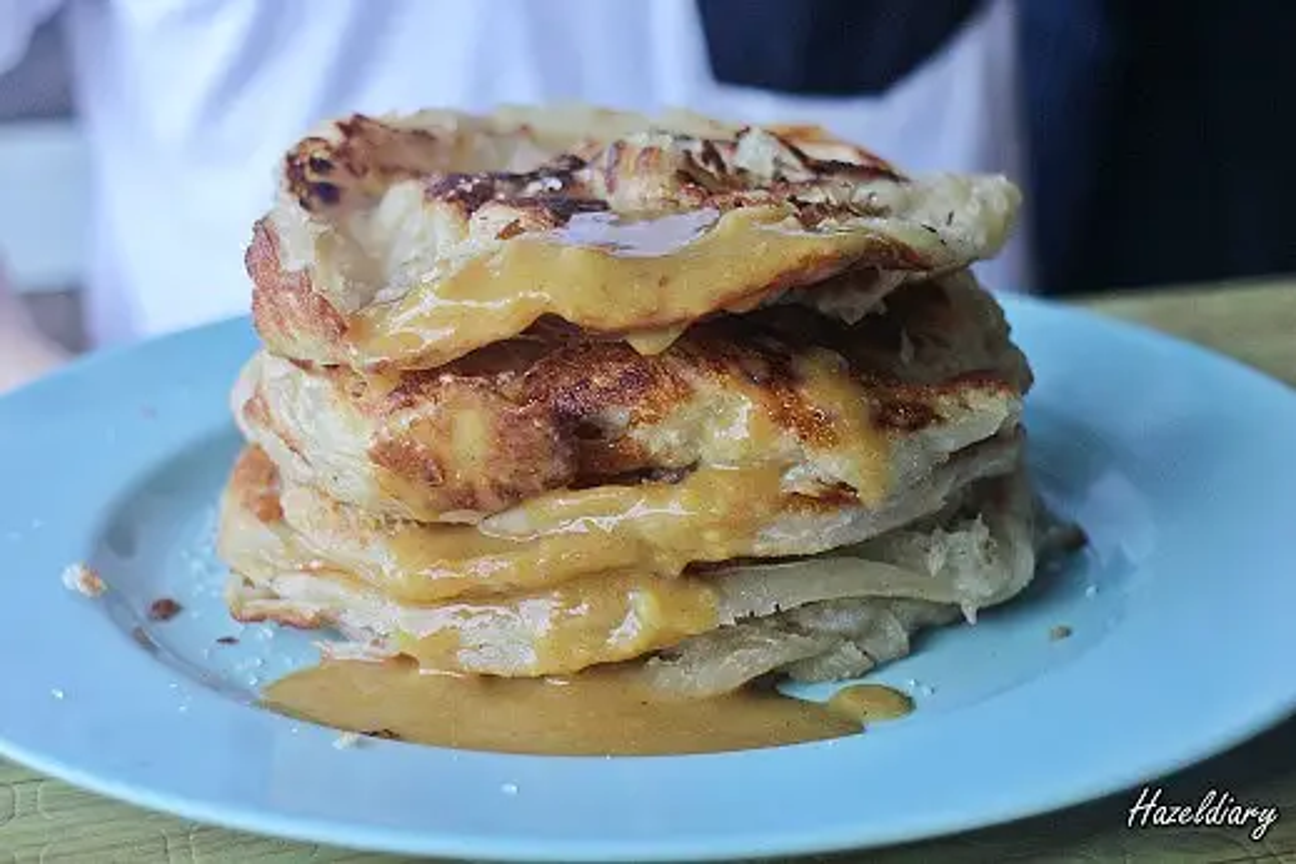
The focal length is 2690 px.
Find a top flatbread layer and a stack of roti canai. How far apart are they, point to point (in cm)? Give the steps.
Top flatbread layer: at (585, 228), depth ≈ 43.5 cm
Stack of roti canai: at (625, 395), depth ≈ 43.5 cm
Gap across the image ≈ 2.8 cm
Depth gap = 43.5 − 43.5 = 0.0 cm
Straight-line distance = √(gap across the image² + depth gap²) = √(2.8² + 0.0²) = 2.8 cm
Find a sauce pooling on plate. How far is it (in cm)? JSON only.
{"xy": [550, 710], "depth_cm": 43.4}
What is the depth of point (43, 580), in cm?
46.9
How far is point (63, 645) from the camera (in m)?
0.44
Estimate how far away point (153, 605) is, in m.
0.48
